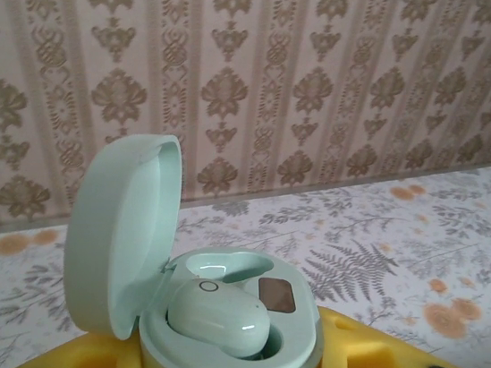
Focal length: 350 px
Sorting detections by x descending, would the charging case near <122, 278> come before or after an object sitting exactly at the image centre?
after
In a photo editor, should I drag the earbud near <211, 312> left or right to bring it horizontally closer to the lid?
left
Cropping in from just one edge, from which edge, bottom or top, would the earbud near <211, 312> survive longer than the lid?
top
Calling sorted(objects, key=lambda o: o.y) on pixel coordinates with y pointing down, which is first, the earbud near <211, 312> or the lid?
the lid
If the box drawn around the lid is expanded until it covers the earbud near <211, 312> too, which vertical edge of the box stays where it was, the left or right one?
left
